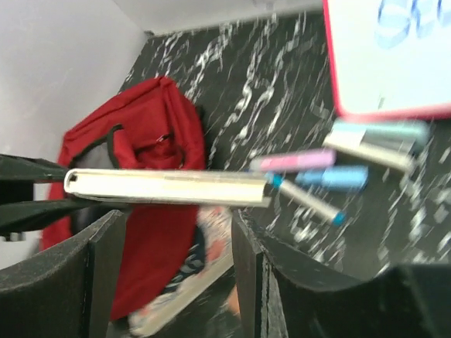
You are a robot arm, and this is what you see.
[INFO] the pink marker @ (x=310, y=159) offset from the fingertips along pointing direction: 21.1cm
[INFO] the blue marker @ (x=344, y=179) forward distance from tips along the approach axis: 17.1cm
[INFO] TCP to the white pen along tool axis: 16.4cm
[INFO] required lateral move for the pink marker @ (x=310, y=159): Right
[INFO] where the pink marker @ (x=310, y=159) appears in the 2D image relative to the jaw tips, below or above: Above
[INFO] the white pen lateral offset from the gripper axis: Right 15.3cm
